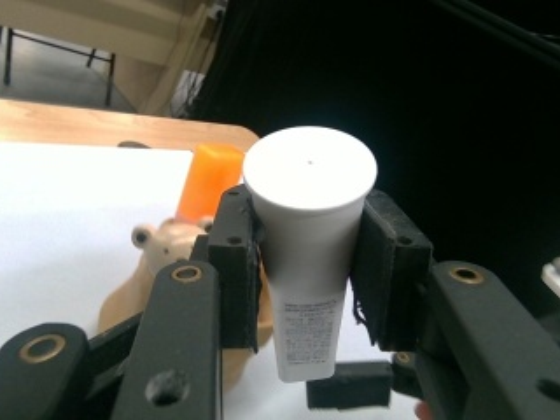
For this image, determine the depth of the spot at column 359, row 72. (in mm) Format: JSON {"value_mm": 1146}
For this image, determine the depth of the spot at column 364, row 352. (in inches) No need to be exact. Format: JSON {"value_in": 12}
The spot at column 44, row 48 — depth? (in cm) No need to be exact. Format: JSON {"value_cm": 197}
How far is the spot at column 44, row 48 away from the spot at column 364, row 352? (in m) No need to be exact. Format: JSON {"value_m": 2.34}
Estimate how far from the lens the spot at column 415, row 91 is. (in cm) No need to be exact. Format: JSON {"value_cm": 107}
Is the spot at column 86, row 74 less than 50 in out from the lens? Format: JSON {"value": false}
